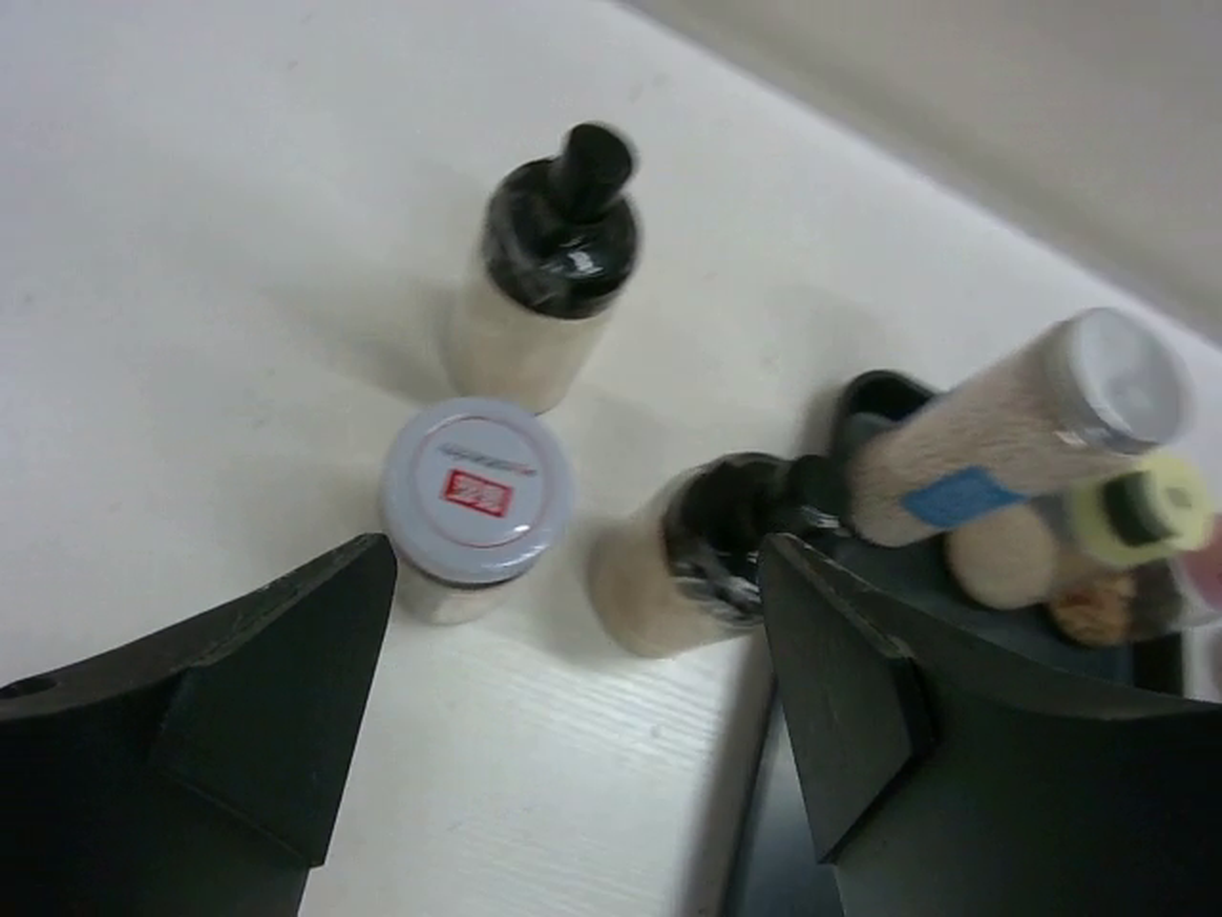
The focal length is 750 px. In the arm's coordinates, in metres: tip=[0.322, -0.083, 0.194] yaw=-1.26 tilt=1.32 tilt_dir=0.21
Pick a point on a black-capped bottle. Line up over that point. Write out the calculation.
Black-capped bottle: at (558, 247)
Where the gripper would land: (429, 679)
Gap right in the picture ≈ 0.014 m
Gap up in the picture ≈ 0.130 m
Picture right, in the arm's axes = (cos(yaw), sin(yaw)) = (cos(-1.26), sin(-1.26)) = (0.306, -0.952)
Picture up, in the arm's axes = (-sin(yaw), cos(yaw)) = (0.952, 0.306)
Move = gap right × picture right + gap up × picture up = 0.014 × (0.306, -0.952) + 0.130 × (0.952, 0.306) = (0.128, 0.026) m
Target = tip + move = (0.322, -0.083) + (0.128, 0.026) = (0.450, -0.057) m
Distance to move = √(0.128² + 0.026²) = 0.131 m
Already lined up (within 0.02 m)? 0.131 ≥ 0.02, so no
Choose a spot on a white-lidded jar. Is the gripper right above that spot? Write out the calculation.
White-lidded jar: at (478, 478)
Where the gripper would land: (429, 679)
Gap right in the picture ≈ -0.004 m
Gap up in the picture ≈ 0.050 m
Picture right, in the arm's axes = (cos(yaw), sin(yaw)) = (cos(-1.26), sin(-1.26)) = (0.306, -0.952)
Picture up, in the arm's axes = (-sin(yaw), cos(yaw)) = (0.952, 0.306)
Move = gap right × picture right + gap up × picture up = -0.004 × (0.306, -0.952) + 0.050 × (0.952, 0.306) = (0.046, 0.019) m
Target = tip + move = (0.322, -0.083) + (0.046, 0.019) = (0.368, -0.064) m
Distance to move = √(0.046² + 0.019²) = 0.050 m
Lined up (within 0.02 m)? 0.050 ≥ 0.02, so no
